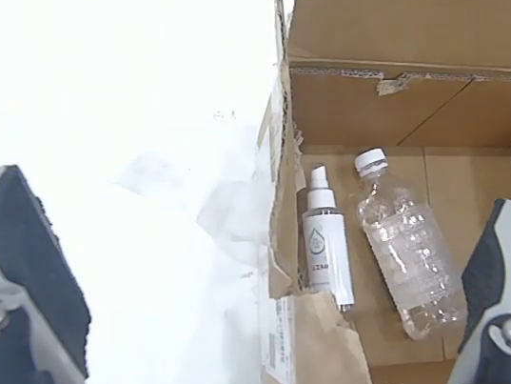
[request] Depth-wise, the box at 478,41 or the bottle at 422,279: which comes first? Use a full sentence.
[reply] From the camera's viewpoint, the closer of the box at 478,41 and the bottle at 422,279 is the box.
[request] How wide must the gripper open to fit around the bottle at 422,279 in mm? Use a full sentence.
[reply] The true width of the bottle at 422,279 is 64 mm.
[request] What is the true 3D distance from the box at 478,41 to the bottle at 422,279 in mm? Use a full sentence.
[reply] The direct distance between the box at 478,41 and the bottle at 422,279 works out to 208 mm.
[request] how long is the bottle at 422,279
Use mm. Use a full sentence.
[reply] The longest measurement of the bottle at 422,279 is around 174 mm.
